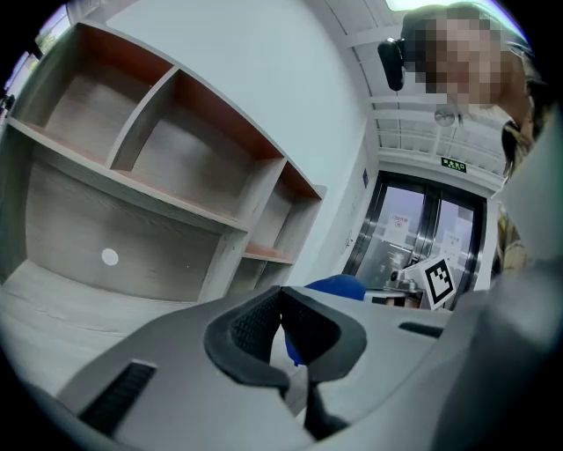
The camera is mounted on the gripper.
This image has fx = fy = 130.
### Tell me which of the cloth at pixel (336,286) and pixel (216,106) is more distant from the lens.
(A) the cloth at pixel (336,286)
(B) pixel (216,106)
B

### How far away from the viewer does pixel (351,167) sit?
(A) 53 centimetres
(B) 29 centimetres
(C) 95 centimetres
C

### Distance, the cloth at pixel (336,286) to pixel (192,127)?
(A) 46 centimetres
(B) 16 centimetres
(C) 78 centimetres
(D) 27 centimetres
A

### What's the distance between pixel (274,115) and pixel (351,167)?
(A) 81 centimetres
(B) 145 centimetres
A

